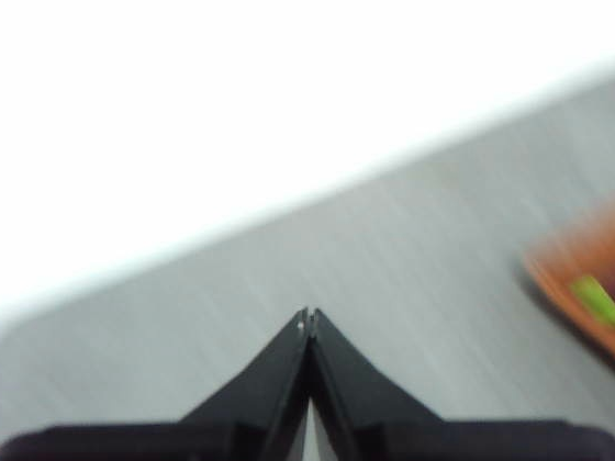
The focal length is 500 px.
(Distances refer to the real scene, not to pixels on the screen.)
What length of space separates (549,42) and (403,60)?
0.926 feet

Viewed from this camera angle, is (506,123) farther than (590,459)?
Yes

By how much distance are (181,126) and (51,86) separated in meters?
0.174

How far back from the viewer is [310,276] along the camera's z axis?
735mm

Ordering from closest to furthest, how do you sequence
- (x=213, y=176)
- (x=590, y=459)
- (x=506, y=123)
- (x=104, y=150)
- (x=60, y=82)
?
(x=590, y=459) → (x=60, y=82) → (x=104, y=150) → (x=213, y=176) → (x=506, y=123)

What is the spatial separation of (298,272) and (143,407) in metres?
0.274

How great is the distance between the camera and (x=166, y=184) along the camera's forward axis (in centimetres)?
78.5

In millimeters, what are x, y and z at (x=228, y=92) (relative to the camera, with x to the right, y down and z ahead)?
(-114, -201, 726)

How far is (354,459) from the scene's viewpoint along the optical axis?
74 millimetres

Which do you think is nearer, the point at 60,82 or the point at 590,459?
the point at 590,459

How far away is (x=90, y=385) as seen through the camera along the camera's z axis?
2.195 ft

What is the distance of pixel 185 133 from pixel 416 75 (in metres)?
0.384

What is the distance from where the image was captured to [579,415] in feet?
1.644

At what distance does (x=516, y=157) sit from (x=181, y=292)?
58.5 centimetres

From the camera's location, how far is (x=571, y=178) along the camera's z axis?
76.4 cm

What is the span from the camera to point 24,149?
68.5cm

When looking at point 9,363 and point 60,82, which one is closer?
point 60,82

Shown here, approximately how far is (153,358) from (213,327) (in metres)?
0.088

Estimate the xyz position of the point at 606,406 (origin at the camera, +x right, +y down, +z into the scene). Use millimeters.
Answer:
(299, 176, 501)

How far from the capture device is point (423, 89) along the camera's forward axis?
0.837 m

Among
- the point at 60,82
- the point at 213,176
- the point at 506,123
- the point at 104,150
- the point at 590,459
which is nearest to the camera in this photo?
the point at 590,459

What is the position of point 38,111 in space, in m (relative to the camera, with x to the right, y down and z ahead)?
(-0.353, -0.157, 0.660)

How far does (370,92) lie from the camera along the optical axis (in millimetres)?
806
